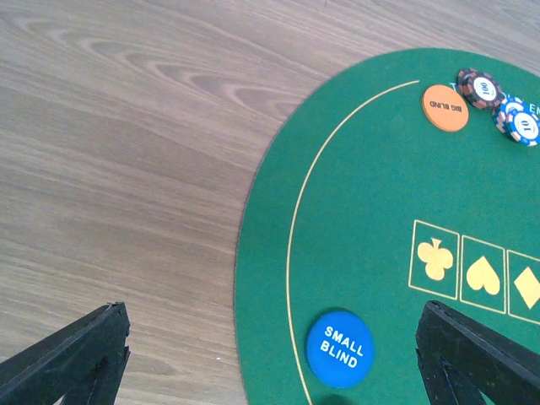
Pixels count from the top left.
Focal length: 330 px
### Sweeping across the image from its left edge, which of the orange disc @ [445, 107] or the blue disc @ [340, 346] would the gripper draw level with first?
The blue disc

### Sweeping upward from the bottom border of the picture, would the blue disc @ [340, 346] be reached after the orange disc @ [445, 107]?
No

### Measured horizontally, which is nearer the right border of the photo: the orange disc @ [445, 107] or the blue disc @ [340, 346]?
The orange disc

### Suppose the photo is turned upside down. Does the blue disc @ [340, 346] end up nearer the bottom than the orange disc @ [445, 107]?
No

